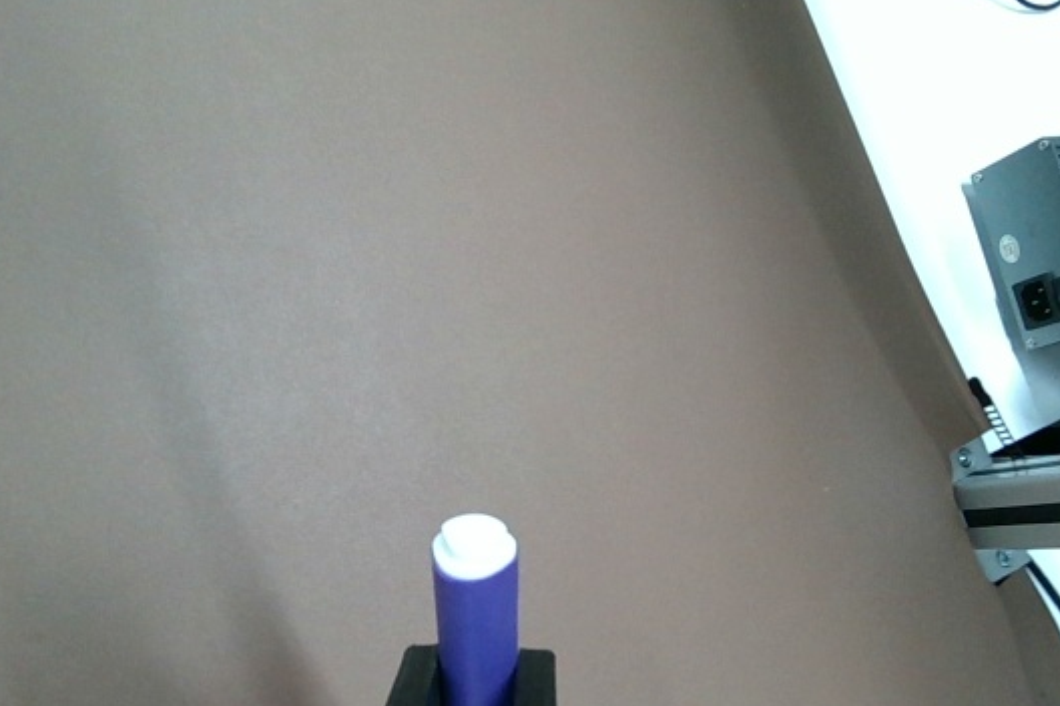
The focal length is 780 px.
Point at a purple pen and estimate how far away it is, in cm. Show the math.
Position in the image: (472, 550)
Edges: (444, 694), (510, 694)
Span in pixels = 510 - 444 = 66 px
Actual span ≈ 1.2 cm
Distance from the camera = focal length * actual span / span in pixels = 780 * 1.2 / 66 = 14.2 cm
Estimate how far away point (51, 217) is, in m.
0.30
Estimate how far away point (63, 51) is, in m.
0.31
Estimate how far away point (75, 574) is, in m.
0.28
